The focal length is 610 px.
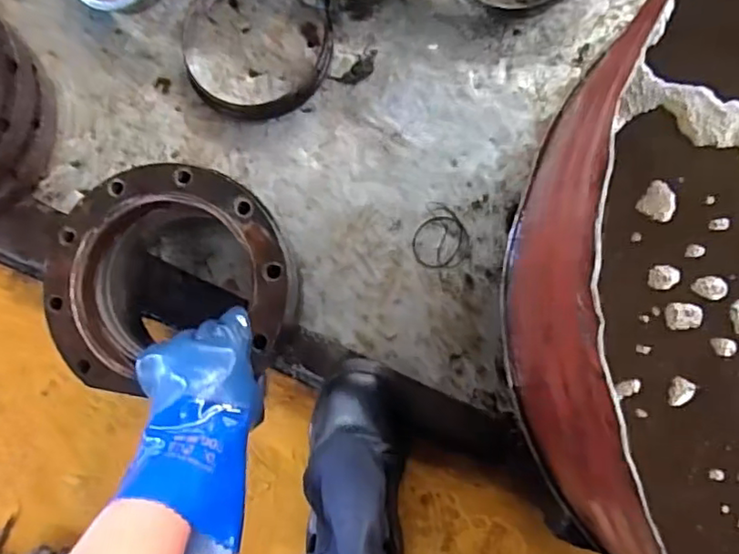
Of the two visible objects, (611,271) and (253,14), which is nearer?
(611,271)

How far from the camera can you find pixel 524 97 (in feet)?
2.274

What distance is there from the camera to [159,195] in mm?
555

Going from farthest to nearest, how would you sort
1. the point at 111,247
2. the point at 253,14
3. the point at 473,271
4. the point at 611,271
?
the point at 253,14
the point at 473,271
the point at 111,247
the point at 611,271

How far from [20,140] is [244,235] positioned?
0.307 metres

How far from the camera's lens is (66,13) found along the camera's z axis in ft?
2.440

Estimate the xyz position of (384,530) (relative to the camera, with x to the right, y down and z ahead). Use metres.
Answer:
(0.014, 0.244, 0.573)

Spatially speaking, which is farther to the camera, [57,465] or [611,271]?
[57,465]

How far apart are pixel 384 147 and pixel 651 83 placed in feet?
1.181

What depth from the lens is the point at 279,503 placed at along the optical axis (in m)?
0.691

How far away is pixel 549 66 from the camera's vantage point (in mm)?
697

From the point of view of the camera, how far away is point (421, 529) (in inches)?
26.51

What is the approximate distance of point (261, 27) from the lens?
0.736 meters

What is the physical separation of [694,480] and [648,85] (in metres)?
0.220

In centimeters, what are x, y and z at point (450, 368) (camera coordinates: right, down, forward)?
(8.5, 9.9, 65.8)

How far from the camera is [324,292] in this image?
2.224ft

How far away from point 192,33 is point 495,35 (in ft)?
1.126

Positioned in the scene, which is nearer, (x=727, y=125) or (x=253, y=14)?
(x=727, y=125)

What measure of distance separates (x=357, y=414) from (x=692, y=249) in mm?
365

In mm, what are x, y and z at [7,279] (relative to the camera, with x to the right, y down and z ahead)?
(-440, 3, 719)

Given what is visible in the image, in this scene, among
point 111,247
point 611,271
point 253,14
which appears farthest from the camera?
point 253,14

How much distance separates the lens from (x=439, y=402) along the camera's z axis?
0.660 metres

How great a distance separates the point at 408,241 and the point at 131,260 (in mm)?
308
